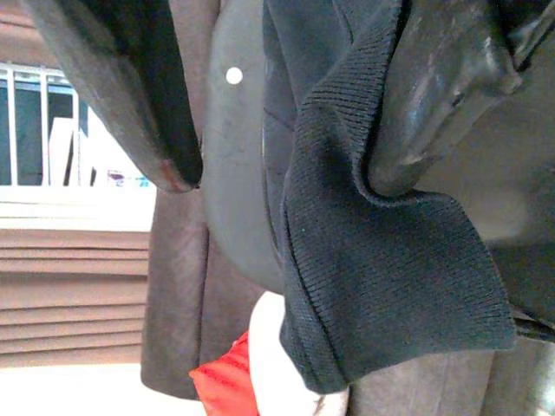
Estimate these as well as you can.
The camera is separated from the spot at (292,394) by 58.4 centimeters.
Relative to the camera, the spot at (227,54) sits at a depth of 44.4 centimeters.
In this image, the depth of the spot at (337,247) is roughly 10.3 centimeters.
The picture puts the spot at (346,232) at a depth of 10.2 centimeters.
